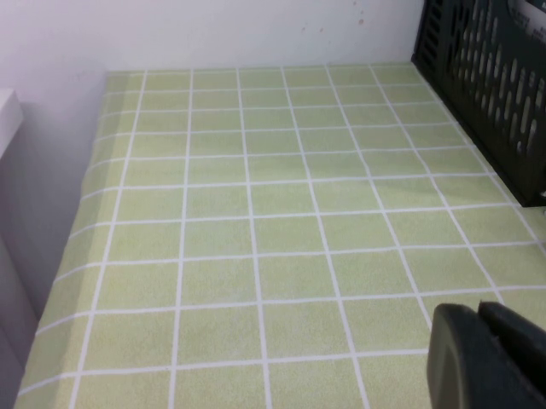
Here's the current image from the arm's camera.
Weighing pixel (x=161, y=23) against pixel (x=43, y=374) for camera distance, the nearer is pixel (x=43, y=374).
Of pixel (x=470, y=256) and pixel (x=49, y=98), the shallower in depth is pixel (x=470, y=256).
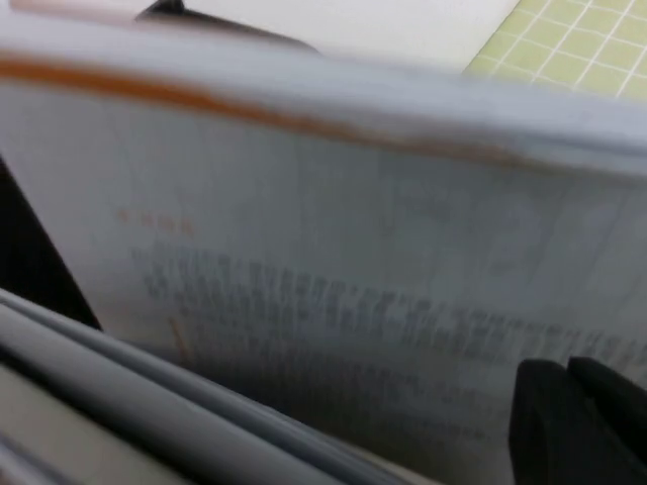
Weighing pixel (x=619, y=463) against pixel (x=594, y=375) for camera distance, the nearer is pixel (x=619, y=463).
Of pixel (x=583, y=424) and pixel (x=516, y=461), the shallower in depth is pixel (x=583, y=424).
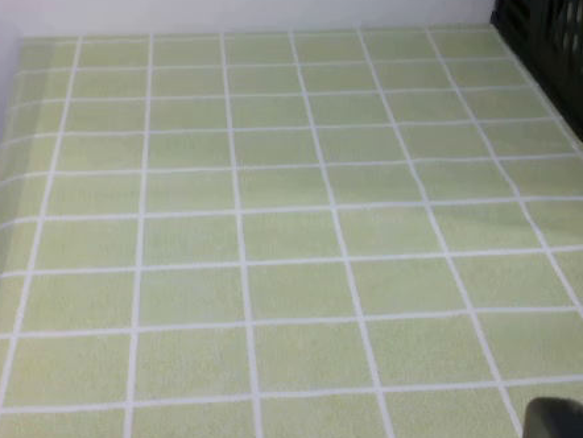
Weighing pixel (x=157, y=106) against pixel (x=148, y=330) for camera distance, the nearer is pixel (x=148, y=330).
Of pixel (x=450, y=0) and pixel (x=33, y=400), the shallower in depth is pixel (x=33, y=400).
